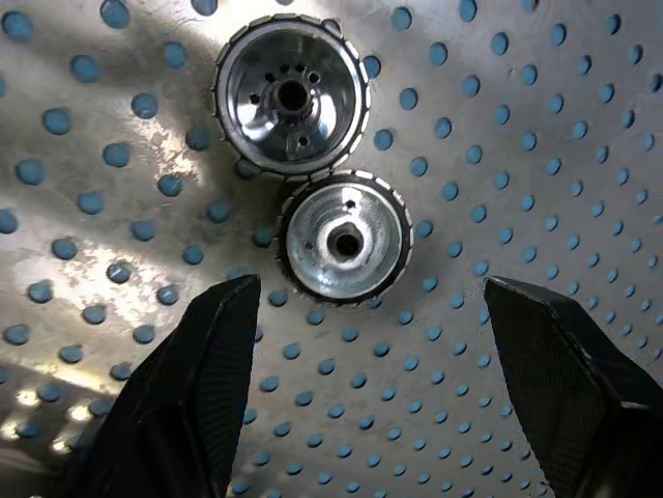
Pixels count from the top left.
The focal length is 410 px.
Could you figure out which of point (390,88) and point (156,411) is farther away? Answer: point (390,88)
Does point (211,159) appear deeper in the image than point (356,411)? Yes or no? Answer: no
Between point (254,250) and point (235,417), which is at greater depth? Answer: point (254,250)
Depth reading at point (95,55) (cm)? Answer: roughly 12.0 cm
